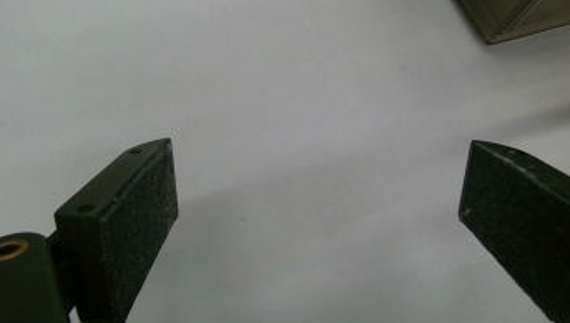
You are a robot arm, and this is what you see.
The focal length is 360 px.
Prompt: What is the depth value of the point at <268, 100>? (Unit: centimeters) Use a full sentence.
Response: The point at <268, 100> lies at roughly 14.0 centimeters from the camera.

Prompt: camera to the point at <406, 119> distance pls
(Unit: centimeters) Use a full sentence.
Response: The z-distance from the camera to the point at <406, 119> is 14.1 centimeters.

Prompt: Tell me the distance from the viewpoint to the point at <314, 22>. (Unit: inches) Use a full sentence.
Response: Measured from the camera, the point at <314, 22> is 6.1 inches away.

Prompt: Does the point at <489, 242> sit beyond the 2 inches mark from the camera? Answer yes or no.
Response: Yes

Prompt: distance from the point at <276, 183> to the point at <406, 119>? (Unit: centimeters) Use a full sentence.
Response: The estimated distance from the point at <406, 119> to the point at <276, 183> is 5.7 centimeters.

